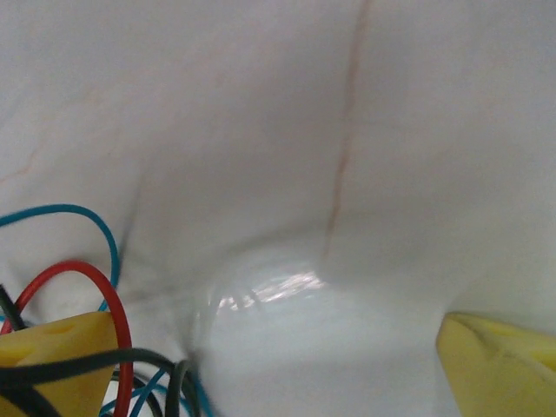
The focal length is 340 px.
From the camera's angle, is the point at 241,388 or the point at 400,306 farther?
the point at 241,388

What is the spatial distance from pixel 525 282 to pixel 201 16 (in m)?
0.098

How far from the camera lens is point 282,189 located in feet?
0.276

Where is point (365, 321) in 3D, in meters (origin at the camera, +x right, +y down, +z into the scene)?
(0.025, 0.031, 0.094)

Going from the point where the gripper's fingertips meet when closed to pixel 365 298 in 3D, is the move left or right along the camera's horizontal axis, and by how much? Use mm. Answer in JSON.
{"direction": "right", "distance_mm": 23}

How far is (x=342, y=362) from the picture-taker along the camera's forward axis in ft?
0.331

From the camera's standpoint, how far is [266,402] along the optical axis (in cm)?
11.2

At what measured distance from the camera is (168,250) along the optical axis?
96 millimetres

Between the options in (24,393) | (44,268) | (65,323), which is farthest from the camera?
(44,268)

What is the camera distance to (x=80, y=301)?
109 millimetres

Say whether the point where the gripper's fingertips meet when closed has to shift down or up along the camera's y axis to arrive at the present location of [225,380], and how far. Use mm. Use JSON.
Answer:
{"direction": "down", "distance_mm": 23}

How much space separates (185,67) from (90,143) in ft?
0.109

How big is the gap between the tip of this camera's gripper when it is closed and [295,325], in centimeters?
0.6

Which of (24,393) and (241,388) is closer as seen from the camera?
(24,393)

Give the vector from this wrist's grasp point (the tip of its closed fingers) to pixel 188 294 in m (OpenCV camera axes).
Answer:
(-0.027, -0.008, 0.007)

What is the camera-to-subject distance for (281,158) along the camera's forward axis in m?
0.081

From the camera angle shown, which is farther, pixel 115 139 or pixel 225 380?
pixel 225 380

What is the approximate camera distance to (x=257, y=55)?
0.242 feet

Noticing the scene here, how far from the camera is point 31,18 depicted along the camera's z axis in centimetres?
7.9

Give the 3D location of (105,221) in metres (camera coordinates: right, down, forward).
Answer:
(-0.048, 0.004, 0.096)

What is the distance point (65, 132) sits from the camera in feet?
0.288

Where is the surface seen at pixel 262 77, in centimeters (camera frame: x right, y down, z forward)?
(-0.3, -2.9, 7.5)

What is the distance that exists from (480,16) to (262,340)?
0.096 metres

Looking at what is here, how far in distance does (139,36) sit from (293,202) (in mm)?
52

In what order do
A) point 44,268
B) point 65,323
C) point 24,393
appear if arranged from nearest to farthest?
point 24,393 < point 65,323 < point 44,268

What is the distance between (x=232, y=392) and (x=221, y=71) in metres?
0.099

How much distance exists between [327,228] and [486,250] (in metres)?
0.038
